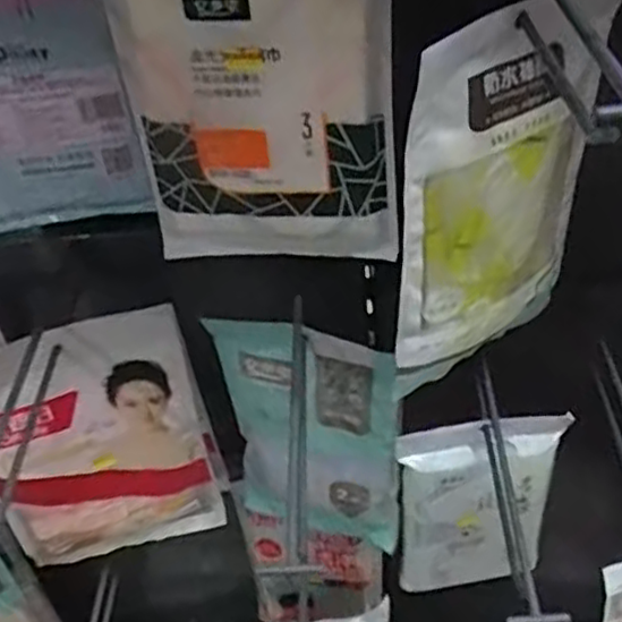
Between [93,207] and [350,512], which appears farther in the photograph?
[350,512]

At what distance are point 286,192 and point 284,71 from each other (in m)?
0.078

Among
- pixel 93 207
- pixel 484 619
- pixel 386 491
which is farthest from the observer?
pixel 484 619

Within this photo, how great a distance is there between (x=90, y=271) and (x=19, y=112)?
0.182m

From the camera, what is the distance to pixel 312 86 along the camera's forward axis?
46.5 centimetres

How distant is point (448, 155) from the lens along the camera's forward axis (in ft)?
1.478

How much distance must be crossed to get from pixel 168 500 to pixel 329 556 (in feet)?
0.939

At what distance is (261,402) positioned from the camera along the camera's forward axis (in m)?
0.663

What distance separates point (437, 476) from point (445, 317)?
19.9 cm

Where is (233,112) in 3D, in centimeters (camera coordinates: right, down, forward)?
(-4.7, -12.2, 48.0)

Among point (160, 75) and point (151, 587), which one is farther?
point (151, 587)

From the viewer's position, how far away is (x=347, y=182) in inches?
19.92

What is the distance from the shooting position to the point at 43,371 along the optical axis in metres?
0.611

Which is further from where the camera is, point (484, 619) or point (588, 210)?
point (484, 619)

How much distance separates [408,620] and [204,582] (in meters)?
0.315

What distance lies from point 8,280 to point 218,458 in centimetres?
26.3

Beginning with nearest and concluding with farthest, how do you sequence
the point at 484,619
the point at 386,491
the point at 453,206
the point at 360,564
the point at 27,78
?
1. the point at 453,206
2. the point at 27,78
3. the point at 386,491
4. the point at 360,564
5. the point at 484,619

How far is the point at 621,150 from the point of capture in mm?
693

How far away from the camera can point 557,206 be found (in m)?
0.548

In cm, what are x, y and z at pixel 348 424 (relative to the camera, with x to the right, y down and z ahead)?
(3.2, 9.8, 66.2)

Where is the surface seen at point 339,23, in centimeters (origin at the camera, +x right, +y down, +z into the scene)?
(1.6, -16.2, 44.2)

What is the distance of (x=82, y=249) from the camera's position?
2.198 ft

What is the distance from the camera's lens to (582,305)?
763 millimetres
